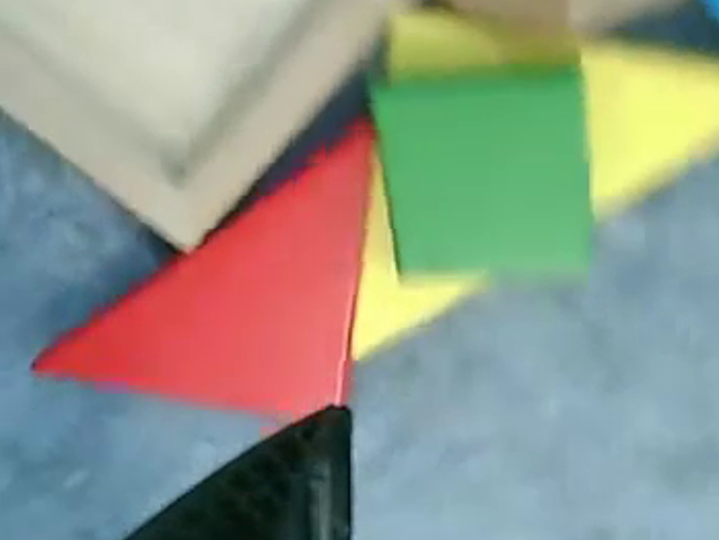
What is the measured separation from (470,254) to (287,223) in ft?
0.12

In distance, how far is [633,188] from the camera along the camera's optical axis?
16.7cm

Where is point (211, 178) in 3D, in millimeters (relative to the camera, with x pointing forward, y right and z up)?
(174, -27, 17)

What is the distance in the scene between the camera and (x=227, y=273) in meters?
0.18

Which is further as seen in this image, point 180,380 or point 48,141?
point 180,380

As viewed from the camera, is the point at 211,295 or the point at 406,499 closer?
the point at 211,295

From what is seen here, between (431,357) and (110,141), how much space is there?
77 mm

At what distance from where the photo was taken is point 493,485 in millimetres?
210

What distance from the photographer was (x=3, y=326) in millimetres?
208

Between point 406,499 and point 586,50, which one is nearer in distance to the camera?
point 586,50

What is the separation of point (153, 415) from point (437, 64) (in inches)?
4.16

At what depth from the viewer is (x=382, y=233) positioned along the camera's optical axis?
174 mm

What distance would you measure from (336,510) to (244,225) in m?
0.08

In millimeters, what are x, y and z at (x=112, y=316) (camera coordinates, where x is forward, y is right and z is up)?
(192, -50, -9)

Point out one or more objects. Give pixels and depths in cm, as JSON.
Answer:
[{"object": "yellow triangle", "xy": [658, 120], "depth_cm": 15.9}, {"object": "green square", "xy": [483, 172], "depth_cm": 15.6}, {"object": "red triangle", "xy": [240, 304], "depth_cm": 18.6}]

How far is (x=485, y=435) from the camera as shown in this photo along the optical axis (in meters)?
0.20

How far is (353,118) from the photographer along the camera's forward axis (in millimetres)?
172

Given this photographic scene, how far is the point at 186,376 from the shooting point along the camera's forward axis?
196mm
